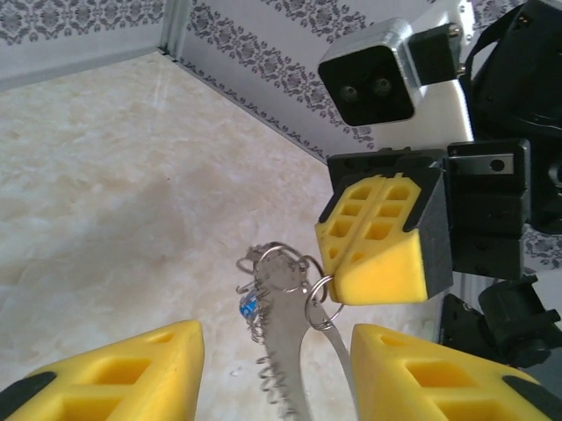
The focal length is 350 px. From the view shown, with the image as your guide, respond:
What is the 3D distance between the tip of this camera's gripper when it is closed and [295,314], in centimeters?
5.4

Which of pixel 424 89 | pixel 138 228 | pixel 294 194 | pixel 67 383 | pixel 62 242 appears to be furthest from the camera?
pixel 294 194

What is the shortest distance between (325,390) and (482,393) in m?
0.362

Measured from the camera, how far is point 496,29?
0.207 meters

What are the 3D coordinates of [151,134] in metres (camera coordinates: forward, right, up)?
(0.548, -0.197, 0.125)

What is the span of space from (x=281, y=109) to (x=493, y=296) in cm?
54.6

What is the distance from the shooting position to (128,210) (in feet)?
1.436

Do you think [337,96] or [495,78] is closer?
[337,96]

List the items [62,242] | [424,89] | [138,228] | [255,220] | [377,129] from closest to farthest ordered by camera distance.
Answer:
[424,89] → [377,129] → [62,242] → [138,228] → [255,220]

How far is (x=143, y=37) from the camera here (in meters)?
0.721

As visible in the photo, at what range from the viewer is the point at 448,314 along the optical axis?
0.524 metres

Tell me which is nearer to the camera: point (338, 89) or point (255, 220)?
point (338, 89)

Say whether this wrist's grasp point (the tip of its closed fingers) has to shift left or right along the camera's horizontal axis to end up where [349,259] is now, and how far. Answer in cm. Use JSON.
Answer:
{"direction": "right", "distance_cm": 3.0}

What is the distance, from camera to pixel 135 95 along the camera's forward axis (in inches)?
23.61

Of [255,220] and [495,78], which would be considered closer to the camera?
[495,78]

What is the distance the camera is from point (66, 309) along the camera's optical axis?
334 millimetres

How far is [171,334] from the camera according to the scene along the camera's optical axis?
0.083 meters

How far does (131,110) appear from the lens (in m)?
0.568

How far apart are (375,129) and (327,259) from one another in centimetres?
8.5

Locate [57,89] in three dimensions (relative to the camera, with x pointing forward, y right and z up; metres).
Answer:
(0.532, -0.339, 0.194)

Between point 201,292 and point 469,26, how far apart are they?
34.9 centimetres

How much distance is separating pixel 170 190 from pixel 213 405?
0.923 ft

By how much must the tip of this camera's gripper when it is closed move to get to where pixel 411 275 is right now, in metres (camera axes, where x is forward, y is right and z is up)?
(0.046, 0.055, 0.009)

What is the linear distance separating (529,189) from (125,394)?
0.604 ft

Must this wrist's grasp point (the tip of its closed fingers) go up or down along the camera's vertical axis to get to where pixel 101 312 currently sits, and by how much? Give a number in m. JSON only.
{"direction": "down", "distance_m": 0.065}

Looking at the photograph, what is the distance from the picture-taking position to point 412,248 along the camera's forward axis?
0.447 ft

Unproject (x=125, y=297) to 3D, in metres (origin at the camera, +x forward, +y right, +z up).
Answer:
(0.363, -0.158, -0.089)
